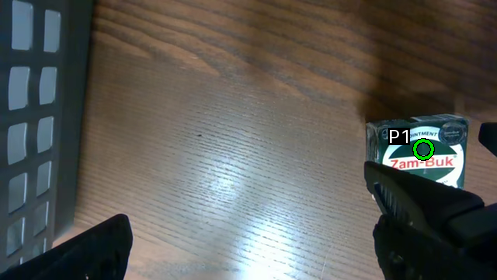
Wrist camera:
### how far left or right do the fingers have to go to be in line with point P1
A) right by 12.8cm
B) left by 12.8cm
A)

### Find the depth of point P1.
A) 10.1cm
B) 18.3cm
B)

